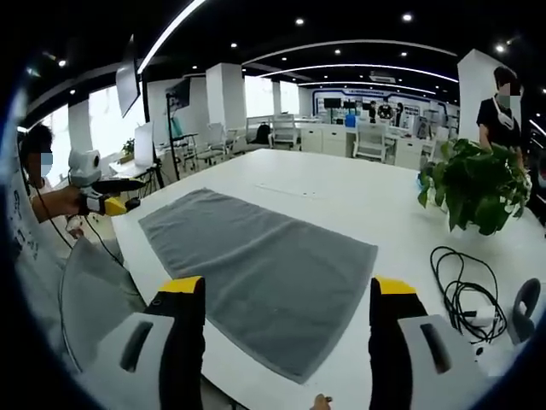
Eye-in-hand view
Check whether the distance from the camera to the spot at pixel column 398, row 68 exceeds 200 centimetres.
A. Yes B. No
A

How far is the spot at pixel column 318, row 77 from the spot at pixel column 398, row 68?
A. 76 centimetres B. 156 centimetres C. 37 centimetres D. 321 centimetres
D

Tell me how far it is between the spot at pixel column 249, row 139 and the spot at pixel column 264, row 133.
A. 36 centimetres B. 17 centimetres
A

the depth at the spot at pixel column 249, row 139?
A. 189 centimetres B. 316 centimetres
B

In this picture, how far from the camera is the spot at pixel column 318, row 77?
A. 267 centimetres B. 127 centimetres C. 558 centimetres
C

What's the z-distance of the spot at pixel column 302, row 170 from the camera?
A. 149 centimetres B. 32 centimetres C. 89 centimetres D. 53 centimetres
C

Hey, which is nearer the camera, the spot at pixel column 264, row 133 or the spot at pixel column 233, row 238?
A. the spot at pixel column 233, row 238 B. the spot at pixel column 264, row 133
A

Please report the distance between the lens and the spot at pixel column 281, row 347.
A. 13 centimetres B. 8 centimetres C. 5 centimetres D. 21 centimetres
D

